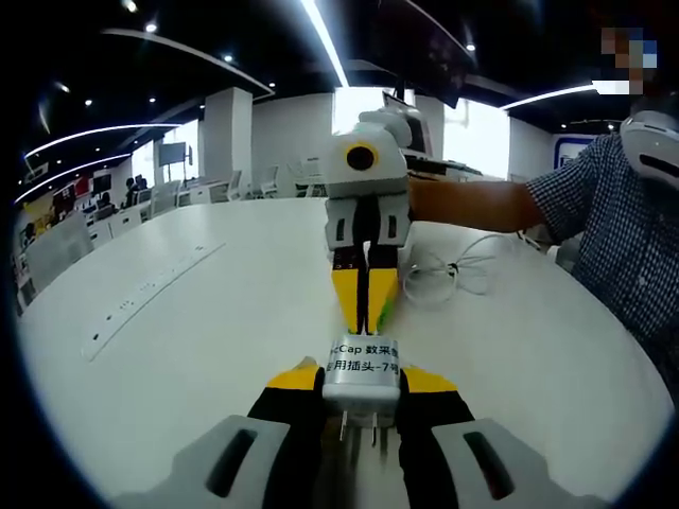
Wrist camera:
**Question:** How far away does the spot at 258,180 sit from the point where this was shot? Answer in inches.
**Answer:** It's roughly 168 inches from the lens.

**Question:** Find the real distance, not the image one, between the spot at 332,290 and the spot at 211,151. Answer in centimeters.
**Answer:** approx 444 centimeters

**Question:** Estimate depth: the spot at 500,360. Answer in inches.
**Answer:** 5 inches from the camera.

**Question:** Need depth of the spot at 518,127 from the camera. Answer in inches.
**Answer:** I'd estimate 118 inches.

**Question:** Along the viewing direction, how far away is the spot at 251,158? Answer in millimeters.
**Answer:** Looks like 4209 millimeters.

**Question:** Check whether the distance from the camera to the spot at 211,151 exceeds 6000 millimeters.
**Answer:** No

